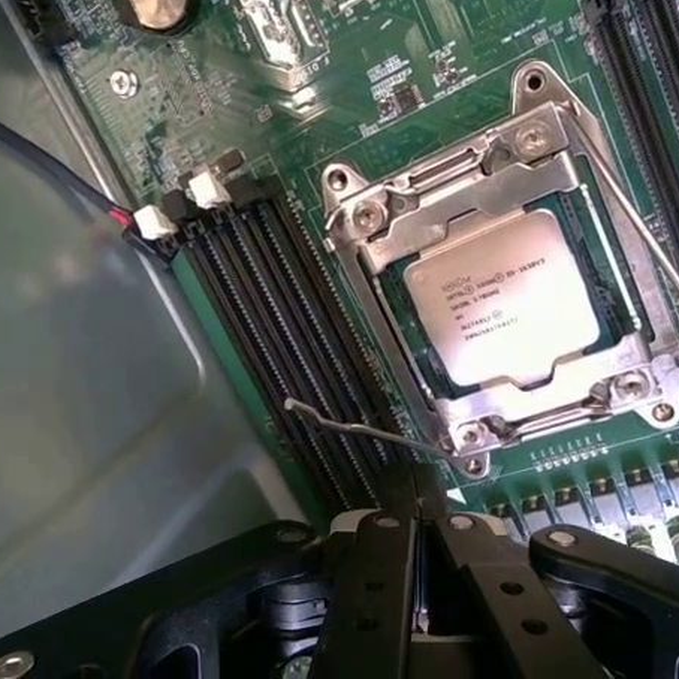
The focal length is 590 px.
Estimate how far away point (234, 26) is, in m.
0.159
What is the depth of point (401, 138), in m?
0.157
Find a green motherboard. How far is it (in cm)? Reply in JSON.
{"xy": [292, 69], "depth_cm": 15.9}
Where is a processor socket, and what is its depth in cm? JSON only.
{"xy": [501, 298], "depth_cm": 15.6}
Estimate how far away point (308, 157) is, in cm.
16.6
